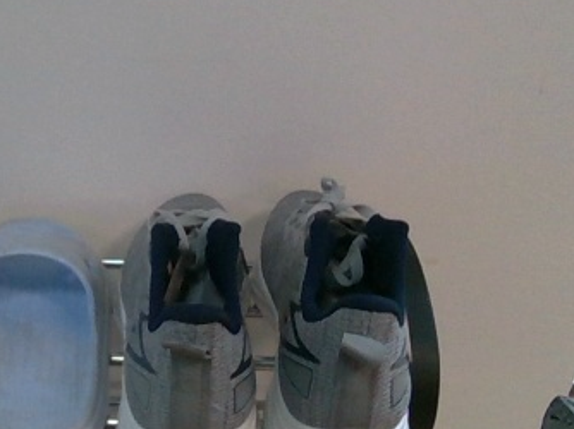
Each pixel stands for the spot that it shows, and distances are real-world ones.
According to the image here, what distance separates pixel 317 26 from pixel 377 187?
14.1cm

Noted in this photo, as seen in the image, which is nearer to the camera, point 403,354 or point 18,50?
point 403,354

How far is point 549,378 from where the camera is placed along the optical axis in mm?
691

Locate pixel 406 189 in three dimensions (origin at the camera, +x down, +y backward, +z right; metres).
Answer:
(-0.020, -0.576, 0.095)

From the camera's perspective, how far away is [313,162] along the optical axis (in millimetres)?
556

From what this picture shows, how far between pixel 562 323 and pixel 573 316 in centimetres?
1.1

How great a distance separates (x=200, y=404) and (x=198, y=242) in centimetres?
9.7

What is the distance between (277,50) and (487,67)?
0.517ft

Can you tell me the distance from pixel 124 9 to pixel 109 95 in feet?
0.21

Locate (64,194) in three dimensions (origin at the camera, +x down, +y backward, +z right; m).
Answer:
(-0.017, -0.547, -0.183)

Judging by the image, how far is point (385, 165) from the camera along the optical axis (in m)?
0.56

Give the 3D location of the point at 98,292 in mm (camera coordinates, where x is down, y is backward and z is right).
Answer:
(54, -458, -130)

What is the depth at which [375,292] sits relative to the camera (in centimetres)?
36.7

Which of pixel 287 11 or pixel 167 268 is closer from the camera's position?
pixel 167 268

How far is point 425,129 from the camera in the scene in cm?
55.4

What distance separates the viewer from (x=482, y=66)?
53.6cm

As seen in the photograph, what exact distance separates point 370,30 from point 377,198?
136 mm

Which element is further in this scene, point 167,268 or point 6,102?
point 6,102

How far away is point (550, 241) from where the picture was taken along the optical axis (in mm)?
617

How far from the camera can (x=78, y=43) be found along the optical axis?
493mm

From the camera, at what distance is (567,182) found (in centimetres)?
59.1
